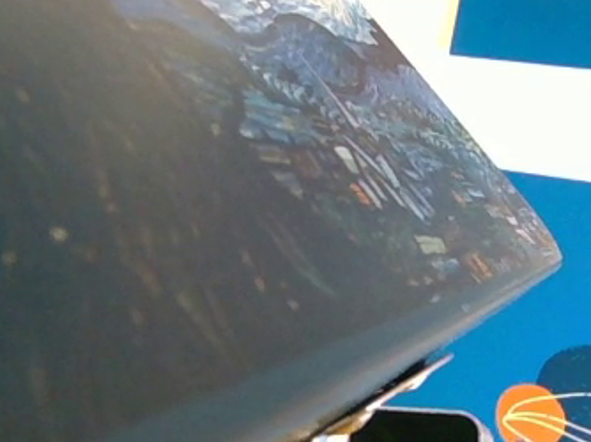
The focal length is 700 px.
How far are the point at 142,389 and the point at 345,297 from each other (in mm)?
30

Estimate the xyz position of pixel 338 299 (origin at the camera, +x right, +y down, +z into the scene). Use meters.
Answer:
(0.004, 0.008, 0.071)

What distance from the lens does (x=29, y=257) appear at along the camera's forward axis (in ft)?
0.154

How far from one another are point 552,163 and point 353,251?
2.156 ft

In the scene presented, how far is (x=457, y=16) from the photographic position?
741 millimetres

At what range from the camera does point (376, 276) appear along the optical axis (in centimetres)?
8.0

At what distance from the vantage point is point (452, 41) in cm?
73.5

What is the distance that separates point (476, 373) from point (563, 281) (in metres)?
0.117

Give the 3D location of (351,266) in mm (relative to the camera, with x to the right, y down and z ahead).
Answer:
(6, 5, 77)

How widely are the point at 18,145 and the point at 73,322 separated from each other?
15mm

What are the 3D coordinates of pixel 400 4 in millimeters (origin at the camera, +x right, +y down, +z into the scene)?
(108, -223, 753)

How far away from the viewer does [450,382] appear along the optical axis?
65.3cm

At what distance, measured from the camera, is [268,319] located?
0.061m

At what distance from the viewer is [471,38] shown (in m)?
0.733

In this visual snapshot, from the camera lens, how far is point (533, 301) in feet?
2.166

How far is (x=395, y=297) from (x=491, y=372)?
609 millimetres

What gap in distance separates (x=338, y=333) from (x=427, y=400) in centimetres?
61.6

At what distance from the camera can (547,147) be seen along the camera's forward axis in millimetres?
694
